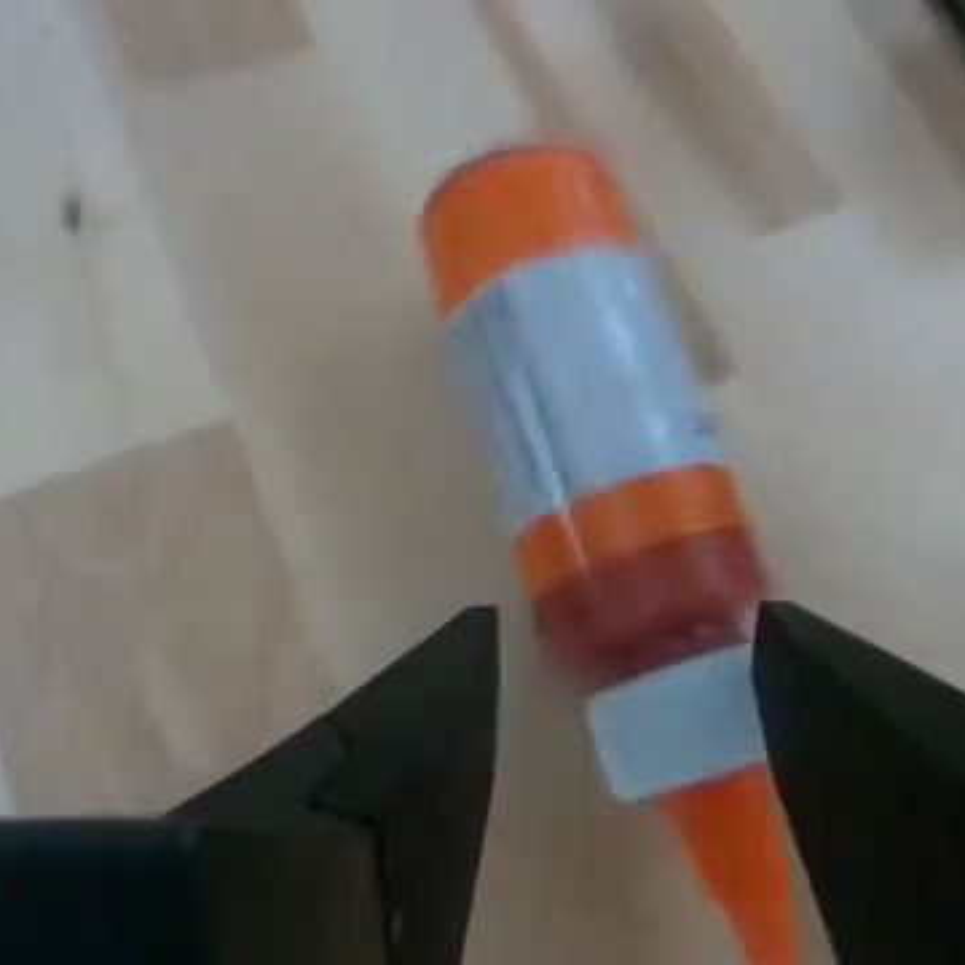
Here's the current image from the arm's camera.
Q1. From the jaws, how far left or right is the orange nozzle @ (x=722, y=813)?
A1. Right: 1.1 centimetres

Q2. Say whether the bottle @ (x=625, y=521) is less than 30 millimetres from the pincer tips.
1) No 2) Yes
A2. 2)

